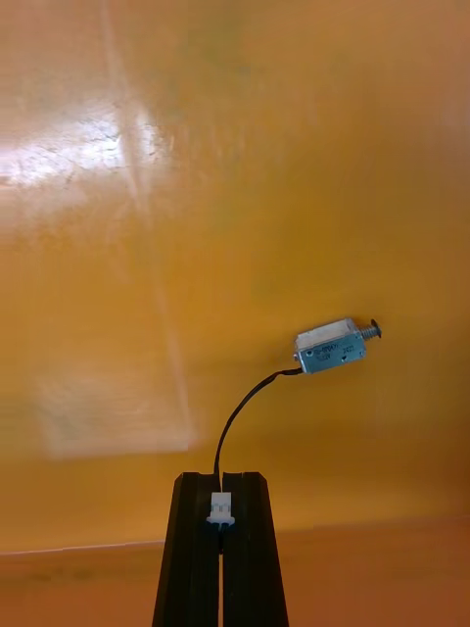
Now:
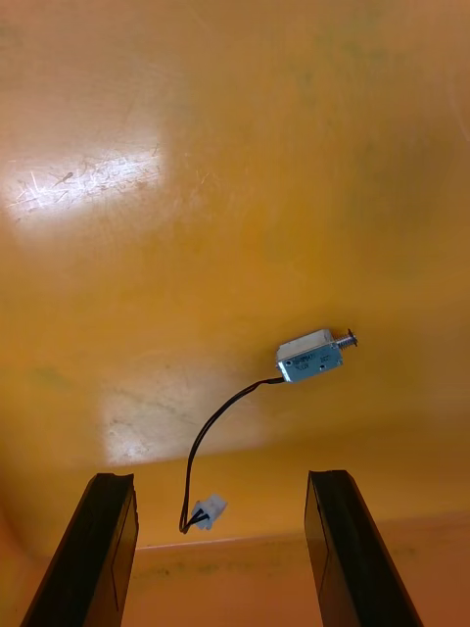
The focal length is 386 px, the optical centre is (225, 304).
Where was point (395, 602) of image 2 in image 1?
on the gripper
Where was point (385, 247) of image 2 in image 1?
[256, 259]
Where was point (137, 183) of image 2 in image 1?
[0, 177]
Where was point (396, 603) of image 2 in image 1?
on the gripper
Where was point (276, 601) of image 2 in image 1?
[147, 609]
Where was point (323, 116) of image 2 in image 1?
[189, 122]
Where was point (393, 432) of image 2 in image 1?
[271, 444]
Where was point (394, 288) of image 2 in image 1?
[266, 301]
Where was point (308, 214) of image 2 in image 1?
[177, 221]
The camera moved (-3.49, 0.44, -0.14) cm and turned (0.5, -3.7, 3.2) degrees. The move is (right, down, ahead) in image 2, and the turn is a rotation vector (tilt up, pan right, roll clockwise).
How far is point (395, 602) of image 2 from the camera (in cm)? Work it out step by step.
Match in image 1: it moves with the camera, so can't triangulate
Depth by eye: about 6.5 cm
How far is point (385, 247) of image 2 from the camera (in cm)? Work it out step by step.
Match in image 1: (256, 259)
Lens distortion: small
Corrected for the turn = (256, 259) rotated by (-0.5, 3.7, -3.2) degrees = (279, 260)
Parallax in x = 279 - 385 = -106 px
Pixels from centre = 279 - 225 = 54 px
Depth = (focal length * move right - pixels from centre * move ahead) / parallax = (386 * (-3.49) - 54 * (-0.14)) / (-106) = (-1347.14 - (-7.56)) / (-106) = -1339.58 / (-106) = 12.6 cm
